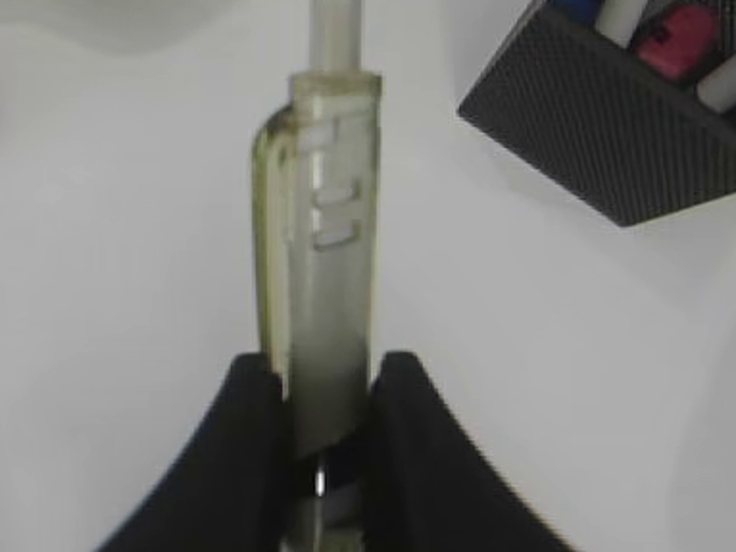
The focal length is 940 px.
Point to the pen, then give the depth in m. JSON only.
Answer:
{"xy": [321, 316], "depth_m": 0.112}

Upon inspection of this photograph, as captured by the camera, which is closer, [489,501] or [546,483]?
[489,501]

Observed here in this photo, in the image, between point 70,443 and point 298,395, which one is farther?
point 70,443

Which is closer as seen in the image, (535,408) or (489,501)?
(489,501)

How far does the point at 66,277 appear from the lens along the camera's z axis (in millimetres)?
307

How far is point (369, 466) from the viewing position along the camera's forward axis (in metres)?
0.106

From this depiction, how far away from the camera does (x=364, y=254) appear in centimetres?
11.2

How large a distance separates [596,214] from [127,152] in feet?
0.527

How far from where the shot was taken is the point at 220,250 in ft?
1.025

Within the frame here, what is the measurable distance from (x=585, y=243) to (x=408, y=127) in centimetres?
7.2

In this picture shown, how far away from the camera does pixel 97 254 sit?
1.011 ft

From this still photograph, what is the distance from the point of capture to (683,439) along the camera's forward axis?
32.4cm

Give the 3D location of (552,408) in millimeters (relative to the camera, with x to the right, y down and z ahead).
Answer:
(61, 43, 320)

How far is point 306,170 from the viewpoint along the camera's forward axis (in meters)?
0.107

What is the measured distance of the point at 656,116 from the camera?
0.240 metres

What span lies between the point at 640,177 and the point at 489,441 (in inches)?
3.91

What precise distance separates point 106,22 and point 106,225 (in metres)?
0.070

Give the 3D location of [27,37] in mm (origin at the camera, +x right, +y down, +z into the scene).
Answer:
(-115, -81, 310)
